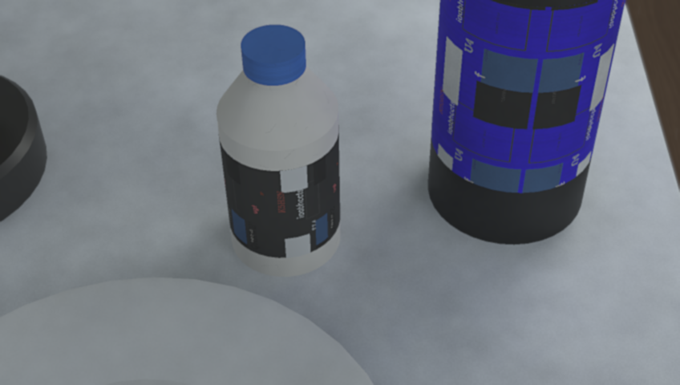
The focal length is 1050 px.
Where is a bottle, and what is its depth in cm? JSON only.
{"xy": [280, 156], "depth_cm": 49.6}
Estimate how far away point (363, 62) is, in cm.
68.7
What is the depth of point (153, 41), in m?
0.705
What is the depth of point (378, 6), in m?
0.731
